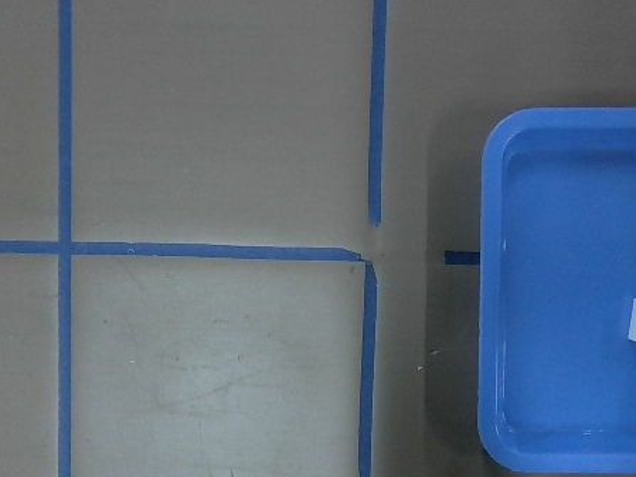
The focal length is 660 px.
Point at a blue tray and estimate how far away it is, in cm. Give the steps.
Pixel: (611, 207)
Edges: (631, 109), (631, 472)
Span in the image = 472 - 109 = 363 px
Real span ≈ 26.2 cm
Depth = focal length × real span / span in the image = 660 × 26.2 / 363 = 47.6 cm
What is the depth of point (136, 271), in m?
0.52
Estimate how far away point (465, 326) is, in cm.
51.0
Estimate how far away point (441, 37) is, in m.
0.49
